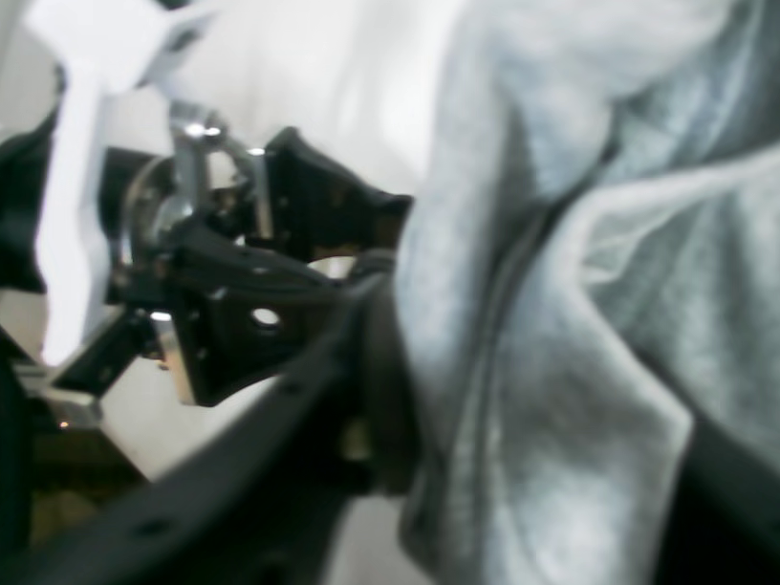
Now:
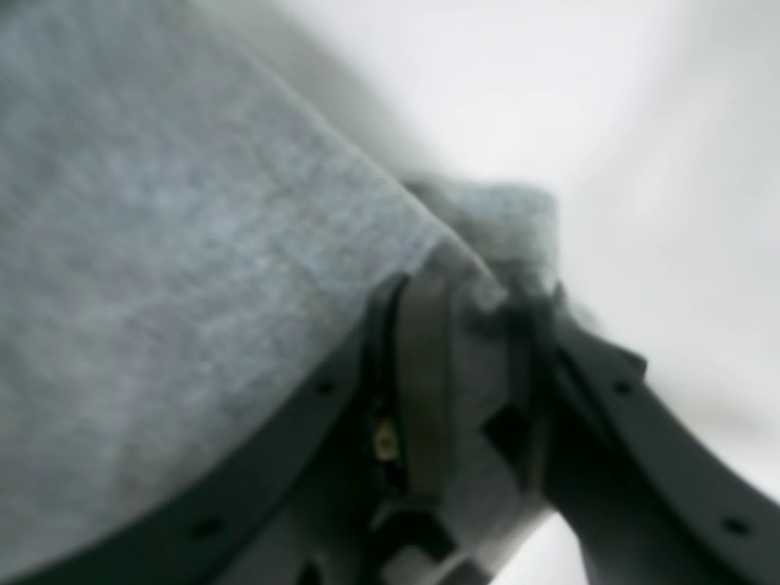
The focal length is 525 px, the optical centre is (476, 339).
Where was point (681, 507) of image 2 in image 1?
on the gripper
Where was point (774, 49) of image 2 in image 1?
out of view
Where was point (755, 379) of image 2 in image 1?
out of view
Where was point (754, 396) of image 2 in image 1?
out of view
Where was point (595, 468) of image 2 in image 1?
on the gripper
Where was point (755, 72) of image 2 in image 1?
out of view
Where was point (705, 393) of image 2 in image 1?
out of view
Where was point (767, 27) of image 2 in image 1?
out of view
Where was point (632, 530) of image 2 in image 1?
on the gripper
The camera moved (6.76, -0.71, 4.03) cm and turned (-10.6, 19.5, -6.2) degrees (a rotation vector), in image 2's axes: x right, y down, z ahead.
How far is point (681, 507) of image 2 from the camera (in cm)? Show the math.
Match in image 1: it moves with the camera, so can't triangulate
Estimated depth ≈ 5.8 cm
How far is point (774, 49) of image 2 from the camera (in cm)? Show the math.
Match in image 1: out of view, so can't triangulate
Estimated depth ≈ 13.6 cm
